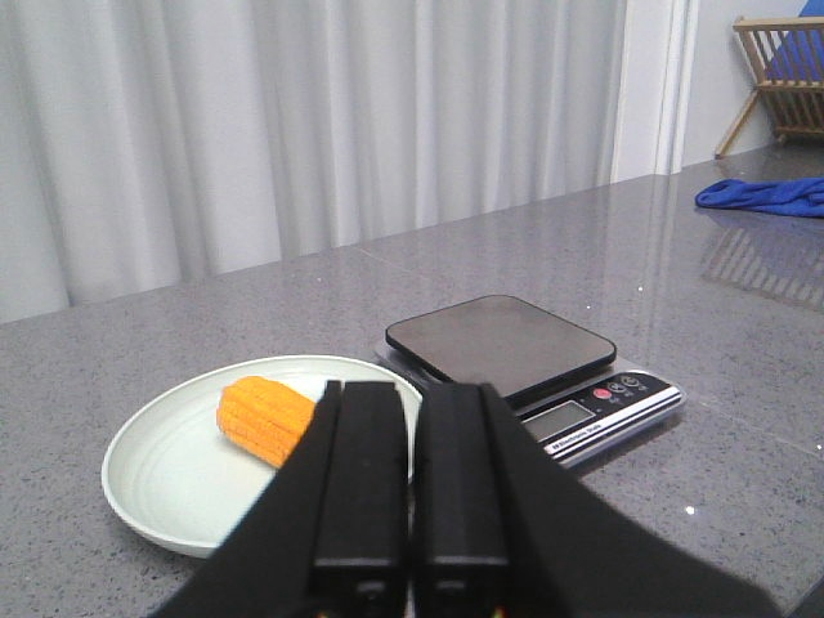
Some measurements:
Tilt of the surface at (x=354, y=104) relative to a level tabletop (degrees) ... 87
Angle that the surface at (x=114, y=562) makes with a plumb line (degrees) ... 90
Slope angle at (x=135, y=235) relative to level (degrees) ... 87
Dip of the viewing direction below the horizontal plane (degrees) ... 23
